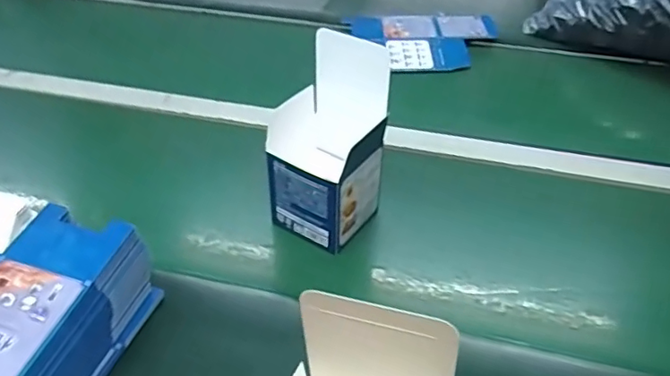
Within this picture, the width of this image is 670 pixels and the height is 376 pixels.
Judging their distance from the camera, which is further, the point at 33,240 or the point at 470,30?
the point at 470,30

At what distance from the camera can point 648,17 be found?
0.729m

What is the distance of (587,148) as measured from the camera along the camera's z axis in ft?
2.400

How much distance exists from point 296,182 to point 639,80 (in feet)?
1.919

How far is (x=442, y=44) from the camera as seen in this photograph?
80.9 cm

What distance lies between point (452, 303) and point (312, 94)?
23.7 centimetres

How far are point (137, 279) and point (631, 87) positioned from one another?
73.2 cm

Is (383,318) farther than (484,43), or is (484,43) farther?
(484,43)

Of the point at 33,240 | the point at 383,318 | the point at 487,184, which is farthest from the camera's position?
the point at 487,184

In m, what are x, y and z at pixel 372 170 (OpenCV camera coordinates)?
(0.036, -0.017, 0.524)

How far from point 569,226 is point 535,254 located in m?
0.055

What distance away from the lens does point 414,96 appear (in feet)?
2.421

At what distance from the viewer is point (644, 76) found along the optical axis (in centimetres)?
79.9

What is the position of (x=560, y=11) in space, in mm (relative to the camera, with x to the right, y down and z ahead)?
(332, -260, 807)

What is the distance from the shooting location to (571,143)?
0.735 m

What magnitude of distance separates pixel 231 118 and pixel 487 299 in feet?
1.290

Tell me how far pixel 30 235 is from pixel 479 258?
51.4cm

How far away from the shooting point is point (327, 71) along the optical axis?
1.687ft

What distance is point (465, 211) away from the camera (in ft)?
2.310

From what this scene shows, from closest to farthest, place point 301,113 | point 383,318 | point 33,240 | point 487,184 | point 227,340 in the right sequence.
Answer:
point 383,318 → point 33,240 → point 227,340 → point 301,113 → point 487,184

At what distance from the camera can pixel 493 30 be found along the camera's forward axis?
33.04 inches

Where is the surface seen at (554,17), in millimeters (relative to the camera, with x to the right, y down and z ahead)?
(325, -253, 811)
